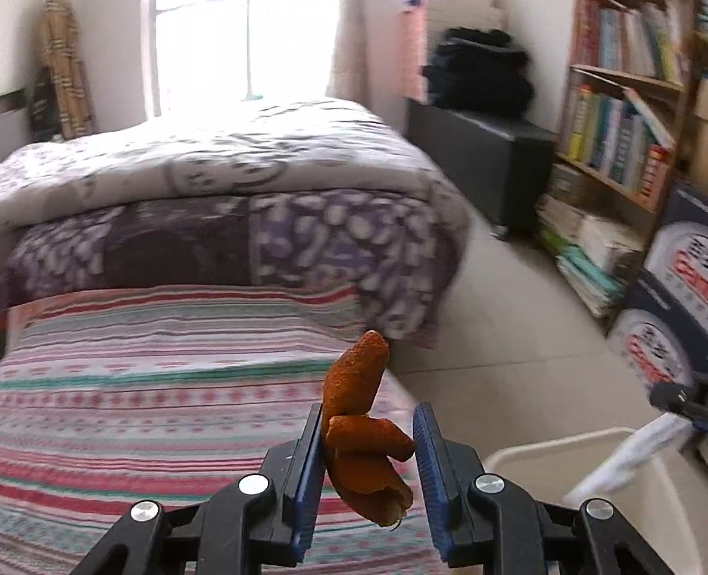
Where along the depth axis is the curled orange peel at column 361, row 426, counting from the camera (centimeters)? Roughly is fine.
10 centimeters
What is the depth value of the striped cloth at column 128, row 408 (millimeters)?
322 millimeters
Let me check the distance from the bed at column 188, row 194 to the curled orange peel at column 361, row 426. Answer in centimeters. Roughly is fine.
58 centimeters
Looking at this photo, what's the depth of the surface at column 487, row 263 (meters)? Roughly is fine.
1.12 meters
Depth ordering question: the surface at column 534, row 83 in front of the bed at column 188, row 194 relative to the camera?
no
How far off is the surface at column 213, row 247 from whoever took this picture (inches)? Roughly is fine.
20 inches
